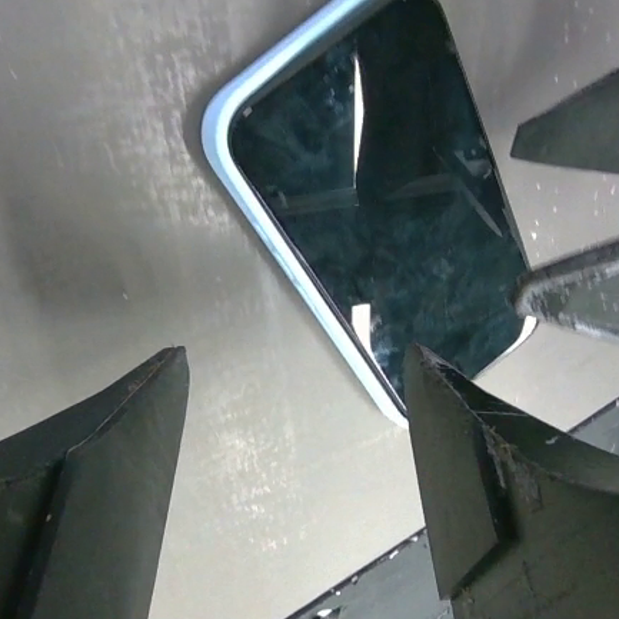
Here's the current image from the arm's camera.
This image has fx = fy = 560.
**Question:** Can I get the width of the phone at pixel (348, 146) in mm?
**Answer:** 79 mm.

